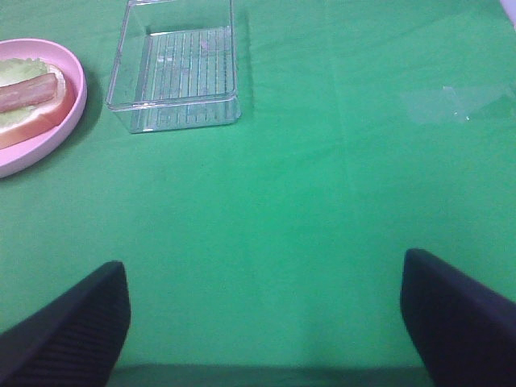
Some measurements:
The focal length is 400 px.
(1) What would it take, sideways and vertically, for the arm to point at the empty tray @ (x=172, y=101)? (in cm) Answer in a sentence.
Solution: To line the gripper up with the empty tray @ (x=172, y=101), it should move 7.9 cm left and 0.0 cm up.
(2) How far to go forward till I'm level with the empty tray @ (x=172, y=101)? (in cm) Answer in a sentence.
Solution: Measured along the approach axis, the fingertips are short of the empty tray @ (x=172, y=101) by 30.6 cm.
